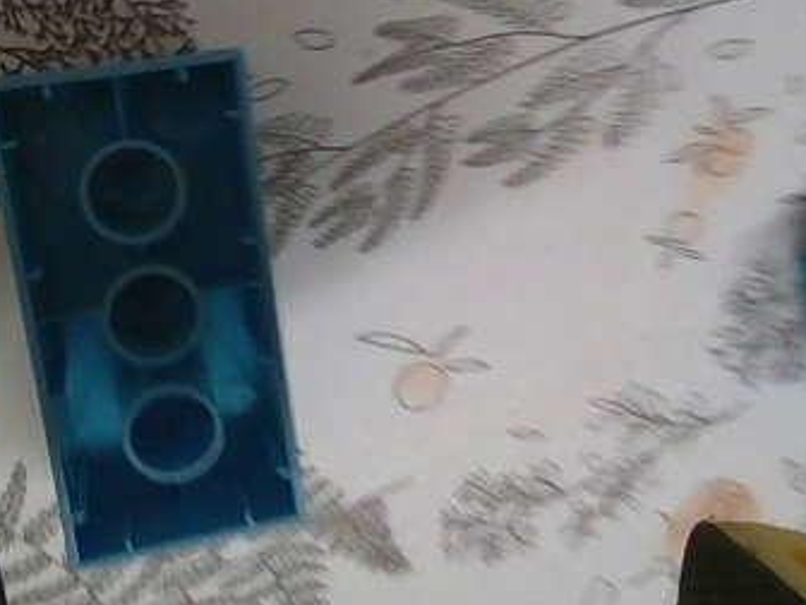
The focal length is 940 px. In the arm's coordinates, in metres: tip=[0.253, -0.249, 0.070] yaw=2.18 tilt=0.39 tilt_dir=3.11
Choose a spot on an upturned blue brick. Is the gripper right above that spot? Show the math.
Upturned blue brick: at (147, 310)
Spot straight below the gripper: (281, 453)
Error right in the image ≈ -0.016 m
Error up in the image ≈ 0.020 m
Image right, in the arm's axes = (cos(yaw), sin(yaw)) = (cos(2.18), sin(2.18)) = (-0.572, 0.820)
Image up, in the arm's axes = (-sin(yaw), cos(yaw)) = (-0.820, -0.572)
Move = error right * image right + error up * image up = -0.016 * (-0.572, 0.820) + 0.020 * (-0.820, -0.572) = (-0.007, -0.025) m
New position = tip + move = (0.253, -0.249) + (-0.007, -0.025) = (0.246, -0.274) m
Length of the move = sqrt((-0.007)^2 + (-0.025)^2) = 0.026 m
Lined up (within 0.02 m)? 0.026 >= 0.02, so no
